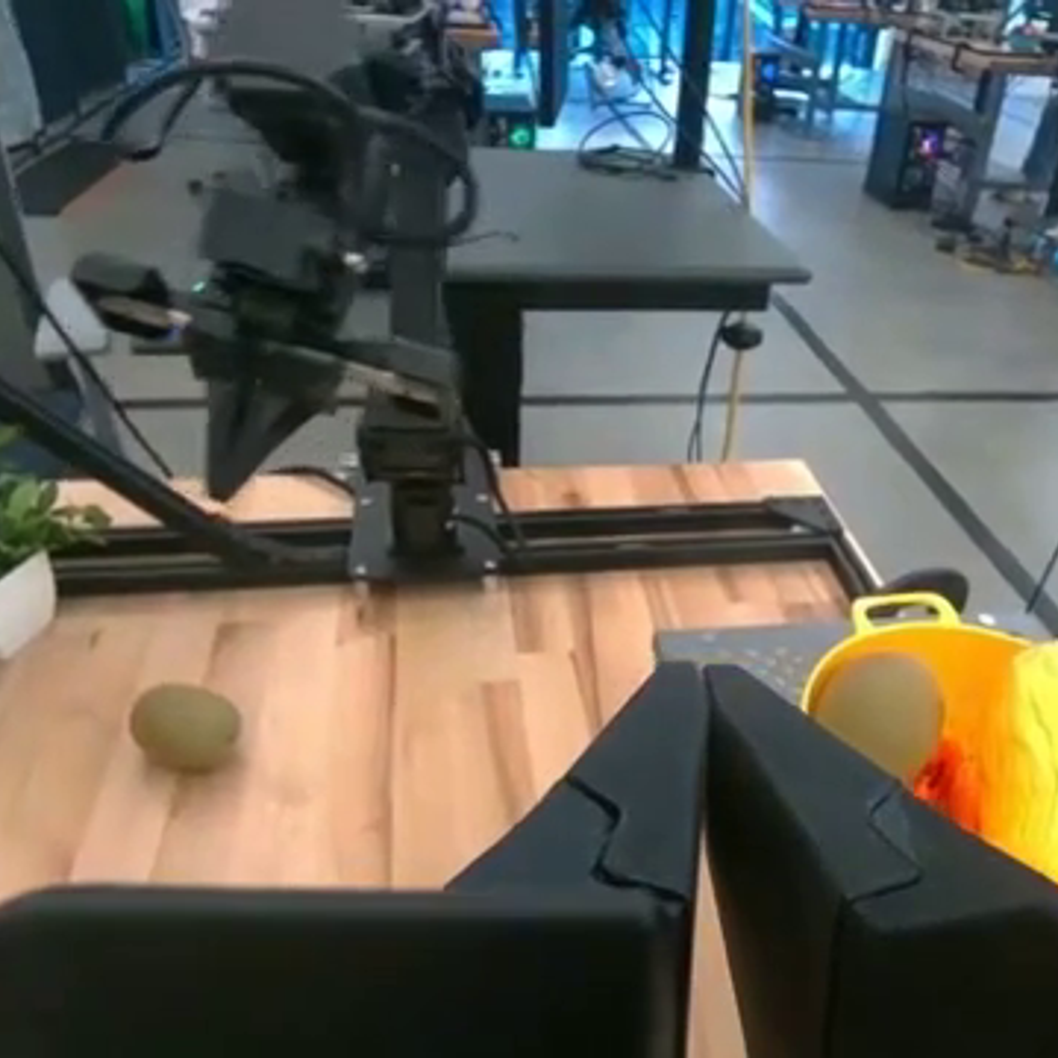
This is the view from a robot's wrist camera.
the olive-brown fruit at 183,721 grip opening - 6.6 centimeters
the yellow two-handled bowl at 968,650 camera distance - 44.7 centimeters
